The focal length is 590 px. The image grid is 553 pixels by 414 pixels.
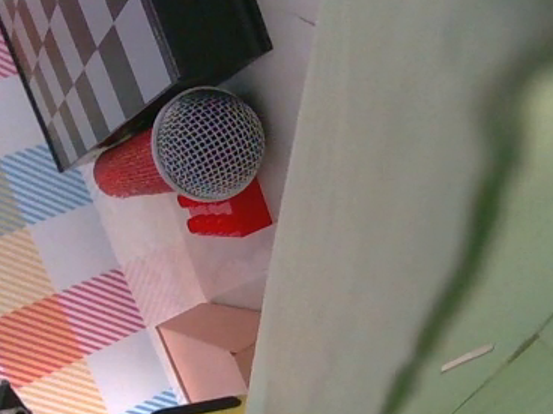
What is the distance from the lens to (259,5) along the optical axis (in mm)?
244

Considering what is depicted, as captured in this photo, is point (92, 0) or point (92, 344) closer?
point (92, 0)

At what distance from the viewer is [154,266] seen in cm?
55.2

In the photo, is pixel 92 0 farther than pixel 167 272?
No

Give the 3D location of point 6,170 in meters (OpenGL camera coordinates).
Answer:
(-0.319, 0.044, -0.694)

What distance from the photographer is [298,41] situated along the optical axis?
0.230m

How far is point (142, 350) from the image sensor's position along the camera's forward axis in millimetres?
746

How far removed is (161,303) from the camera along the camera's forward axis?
1.913ft

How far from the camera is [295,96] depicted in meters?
0.247

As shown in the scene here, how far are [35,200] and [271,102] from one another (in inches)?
20.80

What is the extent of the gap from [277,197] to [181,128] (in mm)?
64

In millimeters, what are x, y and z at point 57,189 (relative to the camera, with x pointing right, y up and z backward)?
(-267, 21, -718)

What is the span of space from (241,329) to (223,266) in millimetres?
59

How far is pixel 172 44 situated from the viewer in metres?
0.233

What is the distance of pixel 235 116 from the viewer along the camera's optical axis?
255 millimetres

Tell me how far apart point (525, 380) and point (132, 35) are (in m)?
0.206

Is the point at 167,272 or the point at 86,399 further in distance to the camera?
the point at 86,399

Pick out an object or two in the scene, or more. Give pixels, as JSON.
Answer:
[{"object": "box", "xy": [394, 173]}]
